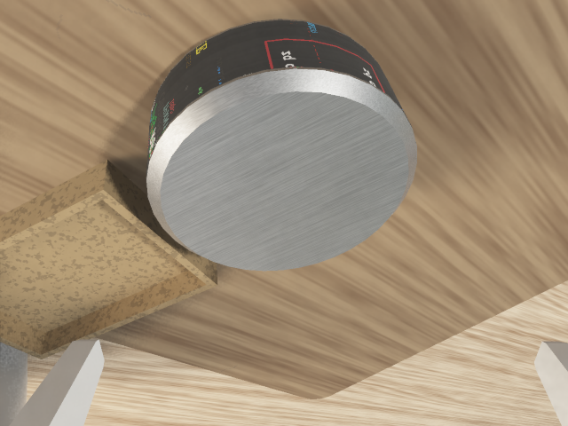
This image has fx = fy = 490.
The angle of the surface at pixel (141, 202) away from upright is 0 deg.
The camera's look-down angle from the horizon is 42 deg.
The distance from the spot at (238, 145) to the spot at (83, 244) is 101 mm.
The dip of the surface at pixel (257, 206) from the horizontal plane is 0 deg.
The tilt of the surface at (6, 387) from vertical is 6 deg.
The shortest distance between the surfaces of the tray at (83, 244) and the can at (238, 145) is 14 mm.
